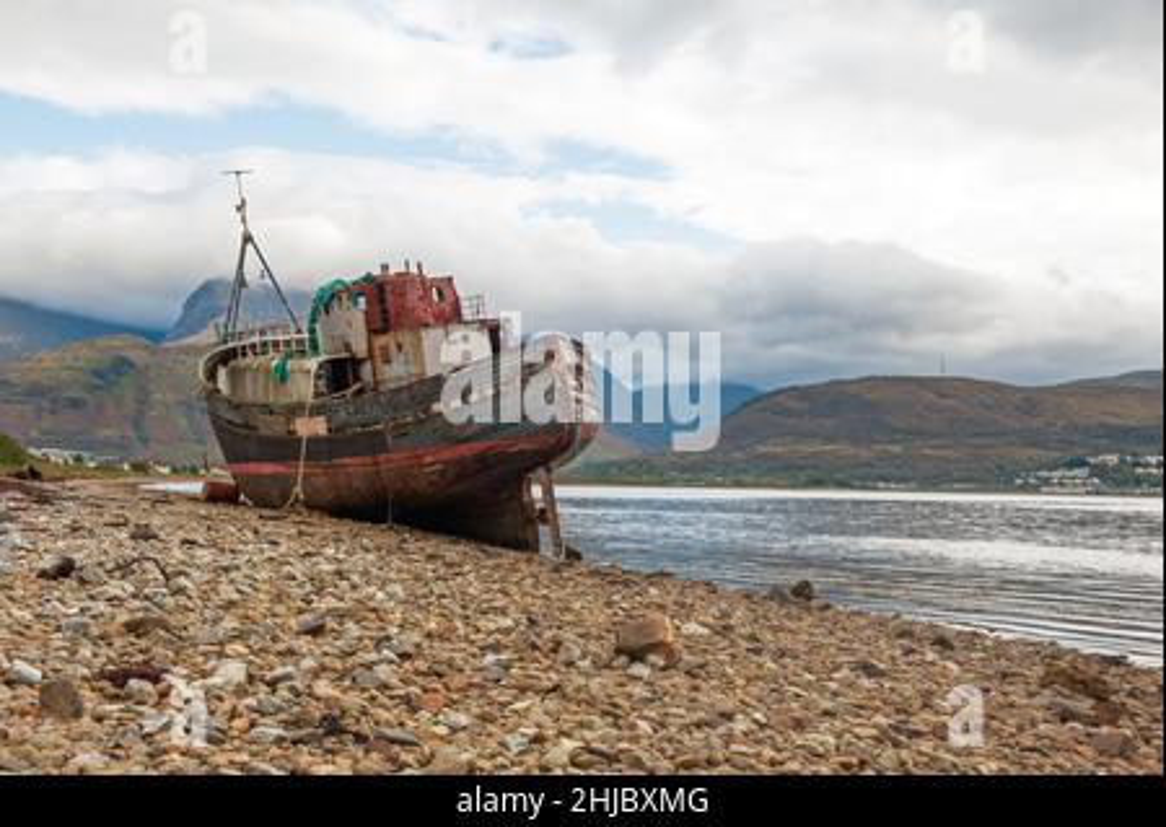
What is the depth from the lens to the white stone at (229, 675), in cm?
1002.3
